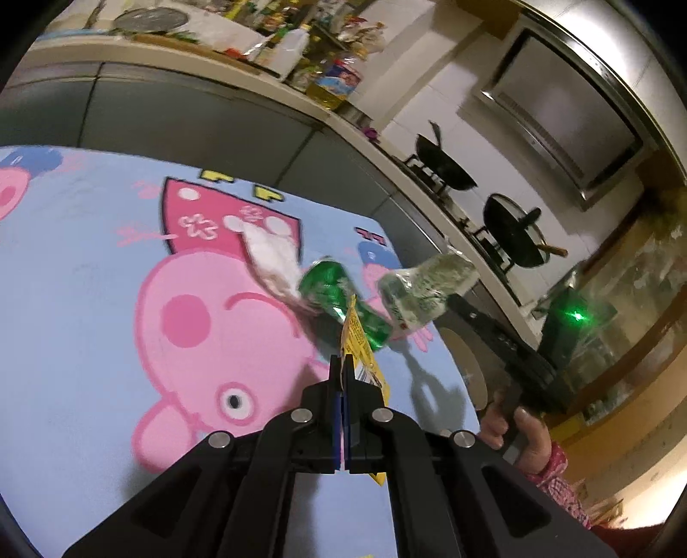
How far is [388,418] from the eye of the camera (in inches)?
3.07

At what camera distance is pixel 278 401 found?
0.199 meters

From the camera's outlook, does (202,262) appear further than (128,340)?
Yes

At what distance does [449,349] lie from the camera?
0.611 m

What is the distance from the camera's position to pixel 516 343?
189 millimetres

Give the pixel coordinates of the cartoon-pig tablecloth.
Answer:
(85, 279)

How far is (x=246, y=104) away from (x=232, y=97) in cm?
5.8

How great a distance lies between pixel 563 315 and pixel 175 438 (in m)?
0.329

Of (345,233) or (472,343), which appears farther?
(472,343)

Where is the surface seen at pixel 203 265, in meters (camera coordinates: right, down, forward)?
(-0.129, -0.029, 0.225)

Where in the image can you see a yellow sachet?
[359,343]

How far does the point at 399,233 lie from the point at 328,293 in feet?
1.945

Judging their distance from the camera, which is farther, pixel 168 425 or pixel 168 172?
pixel 168 172

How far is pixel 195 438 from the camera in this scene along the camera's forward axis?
0.458ft

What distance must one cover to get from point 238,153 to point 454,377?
0.813 metres

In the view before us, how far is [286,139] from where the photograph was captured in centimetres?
76.5

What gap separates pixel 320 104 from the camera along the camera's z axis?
841mm

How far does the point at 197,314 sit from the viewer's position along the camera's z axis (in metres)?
0.195

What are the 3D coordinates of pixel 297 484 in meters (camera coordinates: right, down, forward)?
(-0.033, 0.146, 0.164)

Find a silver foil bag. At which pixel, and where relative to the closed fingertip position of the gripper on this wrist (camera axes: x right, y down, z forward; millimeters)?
[425,288], offset (96, -43, 155)
